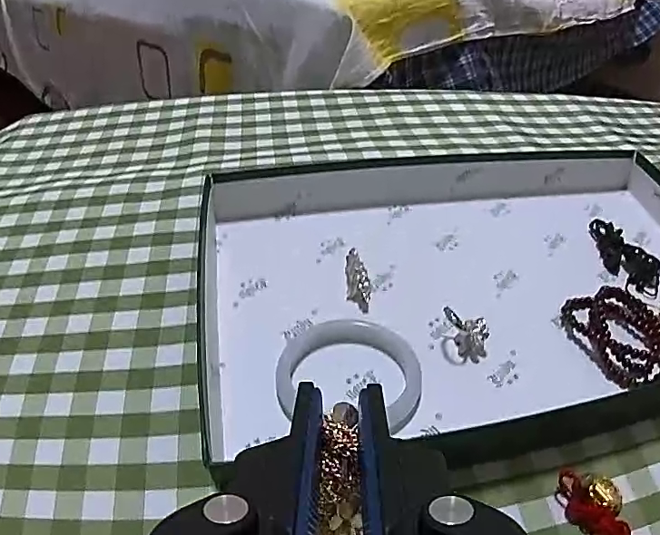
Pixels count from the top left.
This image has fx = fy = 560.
1. Where in the image do you see a green tray, and how far from the camera (in inches)?
(523,446), 9.1 in
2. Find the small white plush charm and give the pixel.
No small white plush charm visible
